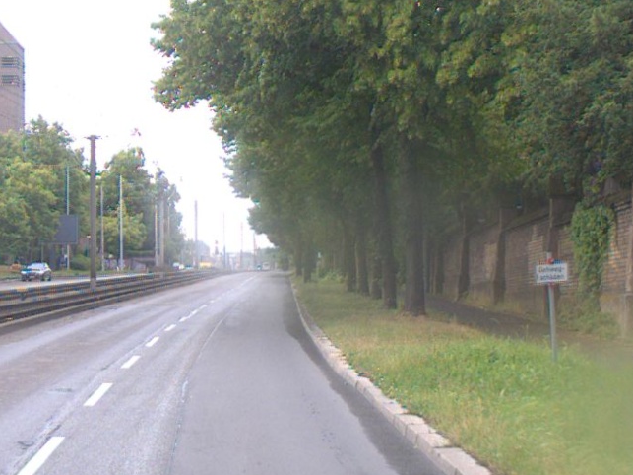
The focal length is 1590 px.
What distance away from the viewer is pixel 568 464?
33.6ft

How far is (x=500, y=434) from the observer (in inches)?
476

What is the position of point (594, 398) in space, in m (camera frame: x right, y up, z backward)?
(2.49, -1.38, -14.44)

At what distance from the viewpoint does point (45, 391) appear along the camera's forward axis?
18533 millimetres

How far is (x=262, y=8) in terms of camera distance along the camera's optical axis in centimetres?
3272

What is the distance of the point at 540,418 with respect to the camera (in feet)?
42.1

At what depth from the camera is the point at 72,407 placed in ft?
55.1

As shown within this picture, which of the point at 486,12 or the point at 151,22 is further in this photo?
the point at 151,22

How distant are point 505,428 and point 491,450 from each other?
0.94 m

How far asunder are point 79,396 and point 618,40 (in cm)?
1413

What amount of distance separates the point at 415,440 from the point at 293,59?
941 inches

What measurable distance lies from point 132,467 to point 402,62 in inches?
828

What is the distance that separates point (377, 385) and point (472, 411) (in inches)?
209

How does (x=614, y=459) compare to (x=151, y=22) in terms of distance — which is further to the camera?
(x=151, y=22)

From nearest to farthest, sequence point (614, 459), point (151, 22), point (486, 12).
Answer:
1. point (614, 459)
2. point (486, 12)
3. point (151, 22)

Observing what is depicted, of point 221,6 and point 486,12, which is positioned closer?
point 486,12

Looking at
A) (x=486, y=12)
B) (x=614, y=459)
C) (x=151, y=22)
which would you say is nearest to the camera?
(x=614, y=459)

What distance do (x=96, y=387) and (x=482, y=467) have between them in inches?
350

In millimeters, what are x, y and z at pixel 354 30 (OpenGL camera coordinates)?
(761, 4001, -32371)

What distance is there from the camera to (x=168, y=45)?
42.7m

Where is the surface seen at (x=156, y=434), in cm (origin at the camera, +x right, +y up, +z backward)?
(-146, -170, -1436)

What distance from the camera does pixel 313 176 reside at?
198ft

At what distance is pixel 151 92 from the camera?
43135 mm
